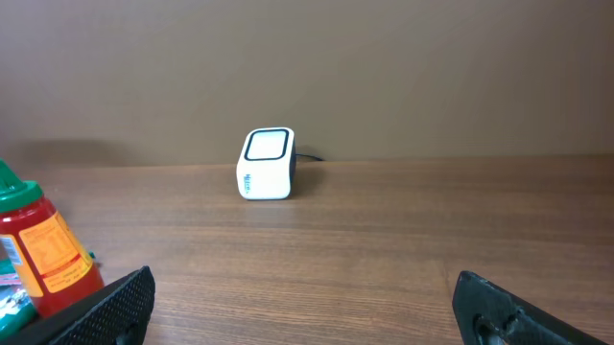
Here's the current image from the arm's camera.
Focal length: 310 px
Counting only the direction the gripper points, the white barcode scanner located at x=267, y=159 is ahead of the jaw tips by 40.5 cm.
Projected onto the approach axis, the distance from the fingertips to the bottle located at x=56, y=269 comes to 15.9 cm.
To center on the white barcode scanner located at x=267, y=159, the arm must translate left.
For the fingers to line up with the bottle located at x=56, y=269, the hand should shift 24.3 cm left.
